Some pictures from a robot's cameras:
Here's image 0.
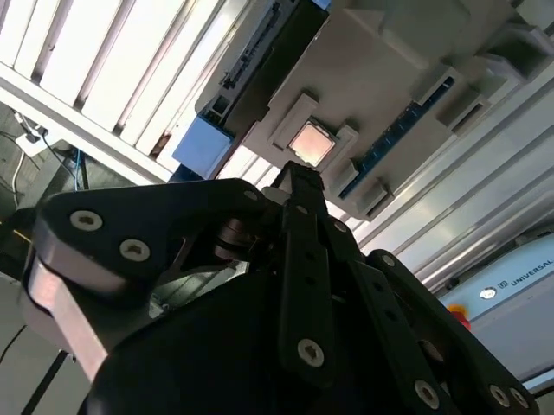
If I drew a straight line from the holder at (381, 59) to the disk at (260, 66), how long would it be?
17 cm
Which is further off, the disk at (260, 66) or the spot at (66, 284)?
the disk at (260, 66)
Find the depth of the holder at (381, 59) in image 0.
28 cm
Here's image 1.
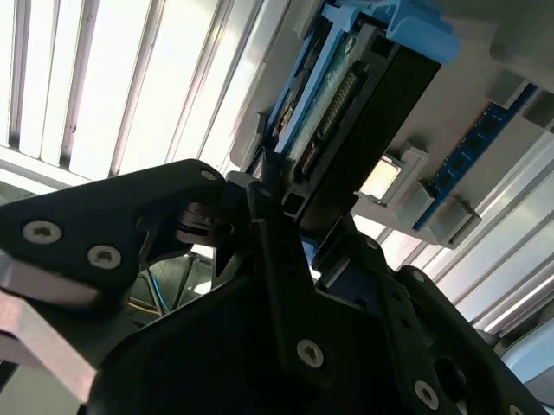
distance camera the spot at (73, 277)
6 cm
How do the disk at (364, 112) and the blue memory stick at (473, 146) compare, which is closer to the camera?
the disk
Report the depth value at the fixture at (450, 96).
24 cm
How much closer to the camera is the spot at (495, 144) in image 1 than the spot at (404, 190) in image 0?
10 cm
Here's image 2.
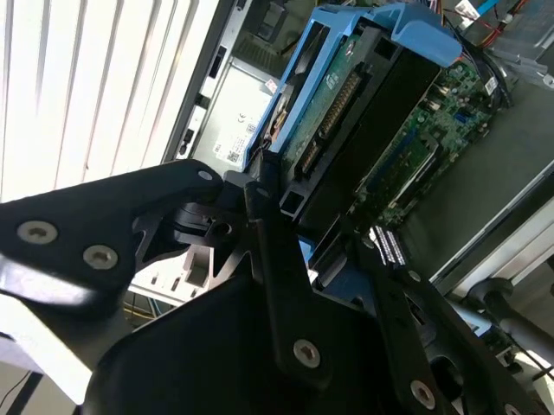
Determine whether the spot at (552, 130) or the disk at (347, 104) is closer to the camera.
the disk at (347, 104)
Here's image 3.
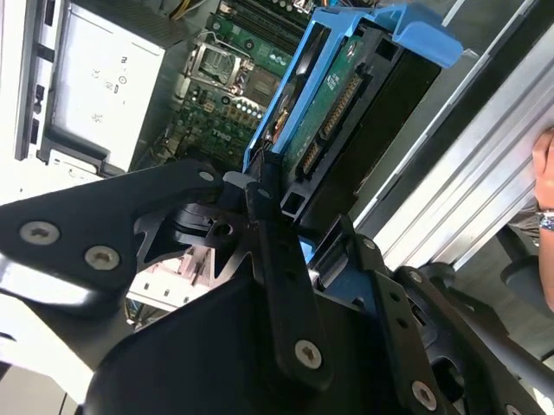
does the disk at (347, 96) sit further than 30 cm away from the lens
no
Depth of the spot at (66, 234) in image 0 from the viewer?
7 cm
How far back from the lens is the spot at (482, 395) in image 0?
8 cm
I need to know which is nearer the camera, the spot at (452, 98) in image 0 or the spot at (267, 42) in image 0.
the spot at (267, 42) in image 0
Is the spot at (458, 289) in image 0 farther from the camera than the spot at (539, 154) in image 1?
yes
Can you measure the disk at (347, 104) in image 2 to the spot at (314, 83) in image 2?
4 cm
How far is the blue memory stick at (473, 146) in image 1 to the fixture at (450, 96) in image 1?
4 cm
